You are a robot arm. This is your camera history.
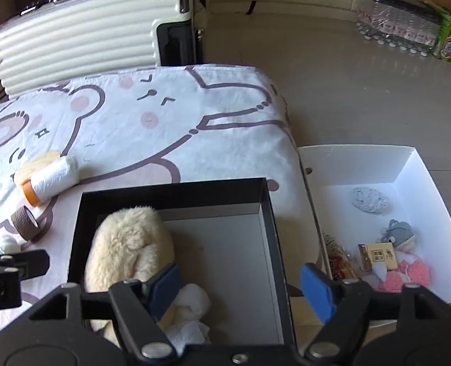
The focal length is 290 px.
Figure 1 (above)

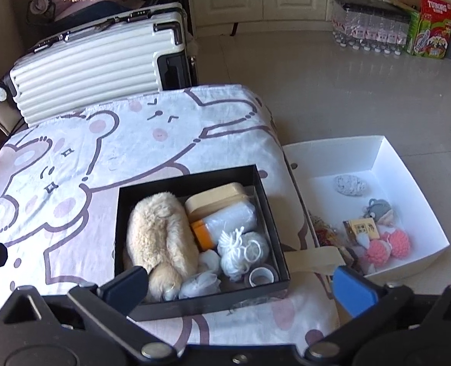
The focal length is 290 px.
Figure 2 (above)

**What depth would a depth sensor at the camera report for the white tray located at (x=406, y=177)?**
About 0.528 meters.

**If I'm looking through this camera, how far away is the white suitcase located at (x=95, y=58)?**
About 0.581 meters.

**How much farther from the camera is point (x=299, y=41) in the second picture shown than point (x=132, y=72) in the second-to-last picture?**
0.746 meters.

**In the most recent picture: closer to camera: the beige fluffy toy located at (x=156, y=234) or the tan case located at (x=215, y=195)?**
The beige fluffy toy.

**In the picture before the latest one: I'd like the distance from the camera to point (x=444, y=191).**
About 0.564 meters.

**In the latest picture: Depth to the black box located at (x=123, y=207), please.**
About 0.380 meters.

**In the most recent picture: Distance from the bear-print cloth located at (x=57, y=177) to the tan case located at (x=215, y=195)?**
About 0.360 meters.

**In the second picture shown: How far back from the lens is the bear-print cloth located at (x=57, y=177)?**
About 0.521 meters.

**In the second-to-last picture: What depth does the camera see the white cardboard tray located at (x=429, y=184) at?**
About 0.441 meters.

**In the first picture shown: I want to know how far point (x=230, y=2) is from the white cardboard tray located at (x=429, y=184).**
About 1.190 meters.

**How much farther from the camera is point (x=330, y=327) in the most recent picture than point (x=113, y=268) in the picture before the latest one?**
0.087 meters.

